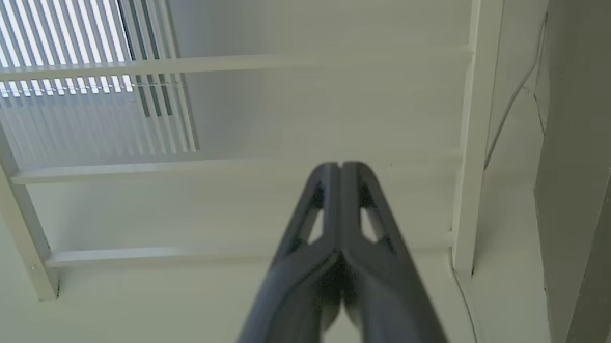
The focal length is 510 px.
Operator: What distance separates the spot at pixel (26, 235) from the camera? (Unit: centimetres) Number only.
Robot: 101.2
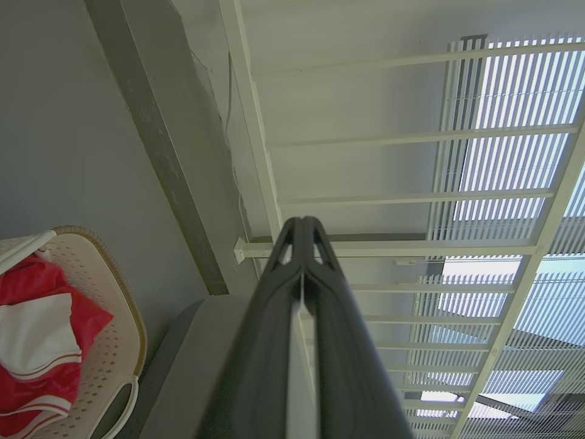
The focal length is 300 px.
Operator: What distance separates the basket seen at (130, 331) from the camera? (Unit: centimetres) Number only.
Robot: 48.9
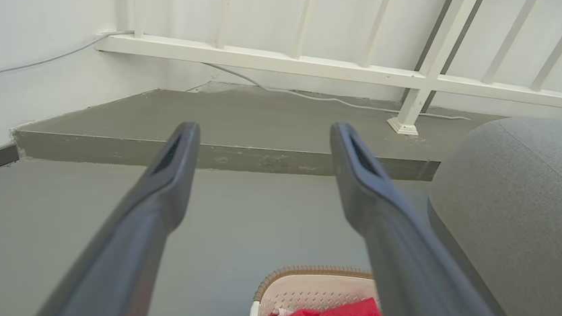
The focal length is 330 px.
Operator: What distance separates the spot at pixel (472, 16) from the camera? (Unit: centimetres) Number only.
Robot: 100.1
